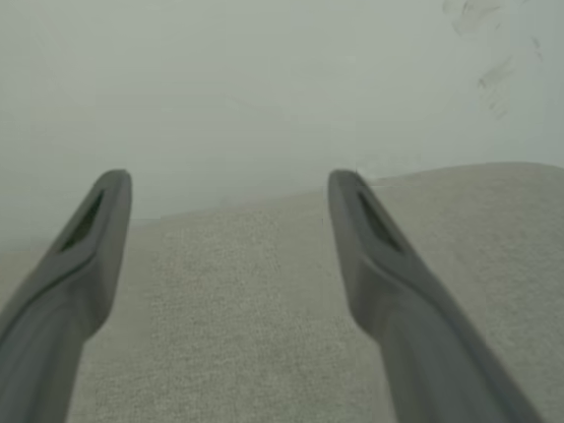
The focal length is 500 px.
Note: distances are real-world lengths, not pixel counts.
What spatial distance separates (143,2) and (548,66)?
0.490 meters

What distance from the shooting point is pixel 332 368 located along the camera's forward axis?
27.6cm

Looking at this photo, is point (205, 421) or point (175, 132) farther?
point (175, 132)

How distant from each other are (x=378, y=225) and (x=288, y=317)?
0.746 feet

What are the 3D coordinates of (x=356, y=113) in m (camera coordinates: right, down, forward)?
(0.089, -0.121, 0.610)

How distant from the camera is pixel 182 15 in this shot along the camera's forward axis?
52.2 cm

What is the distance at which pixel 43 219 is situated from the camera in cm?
61.1

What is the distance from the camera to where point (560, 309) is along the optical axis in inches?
11.96

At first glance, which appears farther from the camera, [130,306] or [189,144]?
[189,144]

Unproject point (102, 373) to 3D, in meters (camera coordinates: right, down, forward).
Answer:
(-0.103, 0.093, 0.283)

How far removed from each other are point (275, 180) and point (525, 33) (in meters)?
0.345

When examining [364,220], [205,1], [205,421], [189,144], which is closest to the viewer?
[364,220]

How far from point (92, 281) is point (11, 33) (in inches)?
21.18

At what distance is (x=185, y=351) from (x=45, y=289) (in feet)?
0.751

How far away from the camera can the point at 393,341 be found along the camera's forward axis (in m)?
0.079

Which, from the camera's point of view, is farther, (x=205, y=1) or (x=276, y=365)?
(x=205, y=1)

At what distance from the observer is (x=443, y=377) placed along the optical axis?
0.069m

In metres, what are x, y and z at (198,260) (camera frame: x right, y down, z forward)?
(-0.063, 0.037, 0.373)

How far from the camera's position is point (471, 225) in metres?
0.387

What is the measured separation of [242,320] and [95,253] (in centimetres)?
23.5

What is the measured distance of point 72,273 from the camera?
0.079m

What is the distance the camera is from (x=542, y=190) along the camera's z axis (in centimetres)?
42.9

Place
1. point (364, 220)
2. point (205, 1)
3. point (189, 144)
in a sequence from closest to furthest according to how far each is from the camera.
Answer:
point (364, 220) → point (205, 1) → point (189, 144)
